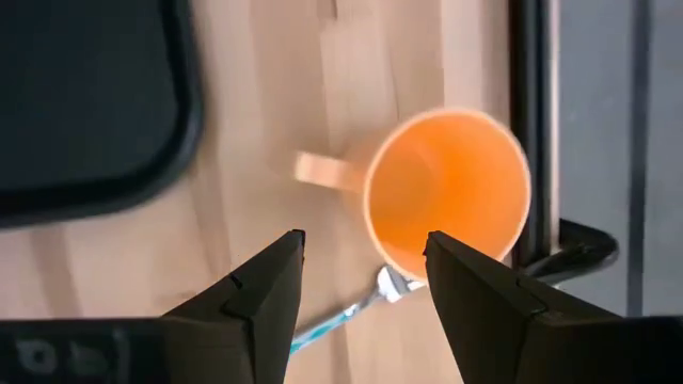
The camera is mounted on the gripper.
1. Estimate, in the real 3D scene, the distance from the cup at pixel column 448, row 192 to the surface at column 658, row 238.
a: 174.4 centimetres
b: 80.5 centimetres
c: 37.1 centimetres
a
2. Can you estimate how far the surface at column 530, row 221 is from the surface at column 259, row 356?
a: 26.5 centimetres
b: 49.6 centimetres
c: 14.1 centimetres
a
3. If I'm looking through this camera, how far away is the surface at column 658, row 238?
a: 143.5 centimetres
b: 259.6 centimetres
a
4. Order the surface at column 316, row 222 and the surface at column 575, row 126 by distance to the camera: which is closest?
a: the surface at column 316, row 222
b: the surface at column 575, row 126
a
5. Estimate the camera's range to the cup at pixel column 448, row 192.
a: 14.2 centimetres
b: 69.9 centimetres
c: 24.1 centimetres
d: 41.1 centimetres
c
